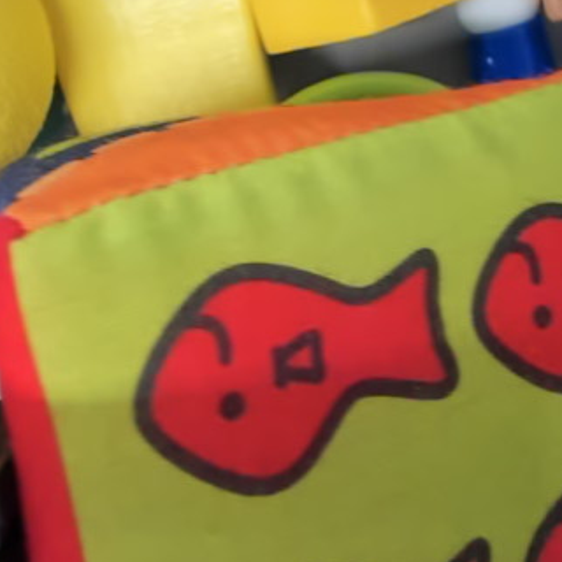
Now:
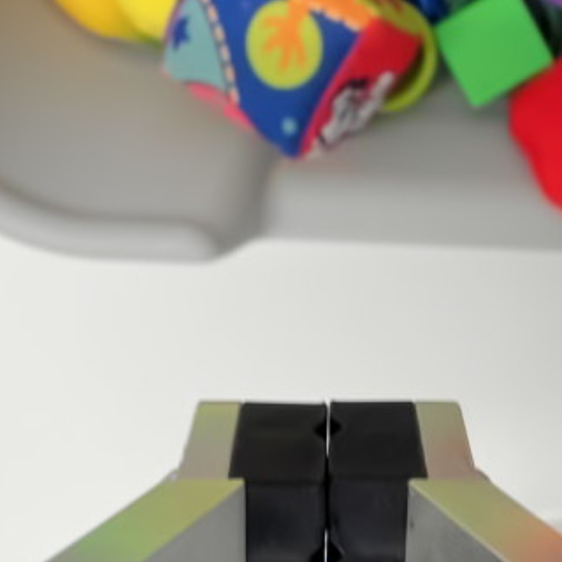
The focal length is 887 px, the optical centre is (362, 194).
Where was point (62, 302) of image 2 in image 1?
out of view
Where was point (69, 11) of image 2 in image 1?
out of view
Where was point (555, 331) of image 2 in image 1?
out of view
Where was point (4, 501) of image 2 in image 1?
out of view
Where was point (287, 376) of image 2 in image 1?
out of view
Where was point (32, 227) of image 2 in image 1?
out of view
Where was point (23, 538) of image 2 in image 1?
out of view
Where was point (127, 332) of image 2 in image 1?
out of view
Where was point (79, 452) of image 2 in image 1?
out of view
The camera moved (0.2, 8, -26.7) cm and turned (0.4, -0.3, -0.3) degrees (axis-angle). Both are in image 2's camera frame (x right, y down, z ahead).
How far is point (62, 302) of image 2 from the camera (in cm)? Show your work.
Match in image 1: out of view, so can't triangulate
Depth ~ 51.8 cm
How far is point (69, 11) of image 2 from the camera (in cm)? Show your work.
Match in image 1: out of view, so can't triangulate
Depth ~ 44.1 cm
